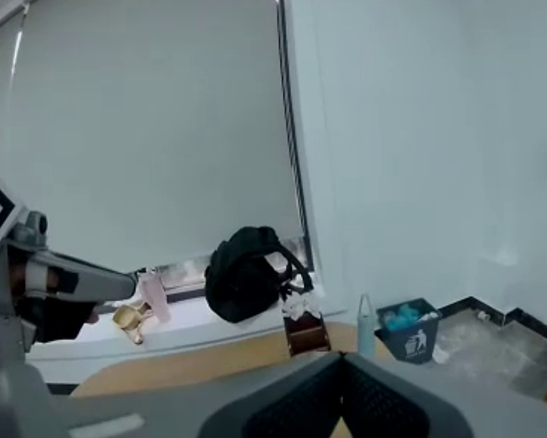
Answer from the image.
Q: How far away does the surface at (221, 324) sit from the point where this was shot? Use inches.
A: 37.5 in
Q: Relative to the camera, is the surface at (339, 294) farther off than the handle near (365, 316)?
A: yes
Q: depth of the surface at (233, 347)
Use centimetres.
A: 64.7 cm
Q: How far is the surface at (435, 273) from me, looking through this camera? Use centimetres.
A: 94.3 cm
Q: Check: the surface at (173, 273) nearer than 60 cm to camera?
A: no
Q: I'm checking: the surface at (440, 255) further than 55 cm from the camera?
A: yes
